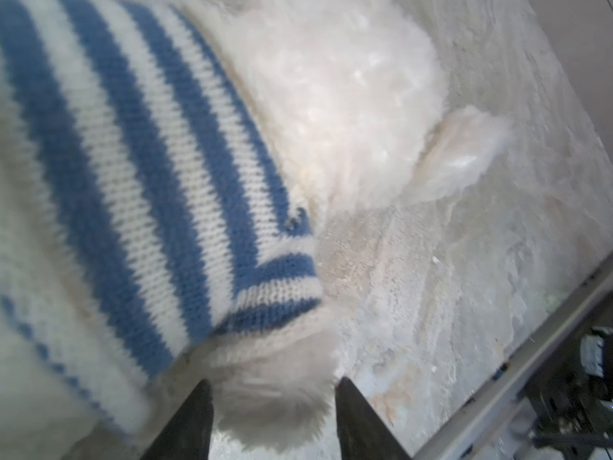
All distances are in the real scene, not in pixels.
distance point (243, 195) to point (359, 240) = 15.3 centimeters
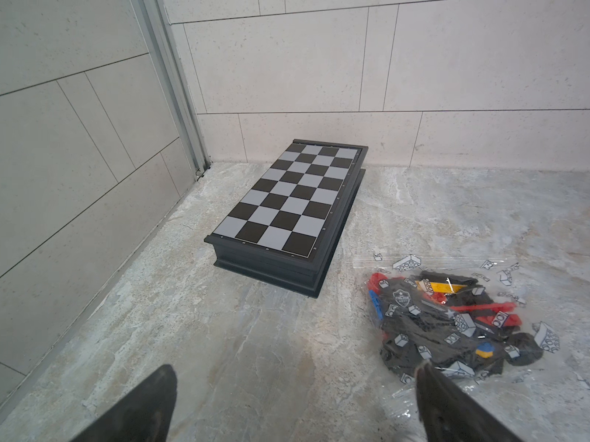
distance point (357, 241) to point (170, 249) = 22.9 centimeters
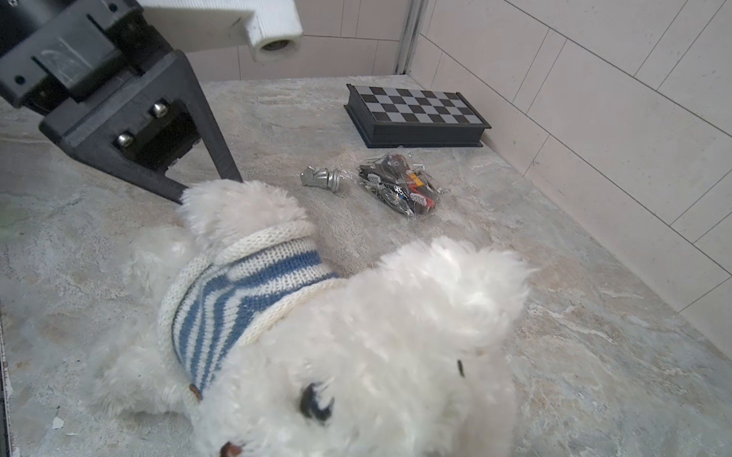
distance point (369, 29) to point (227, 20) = 65.1 centimeters
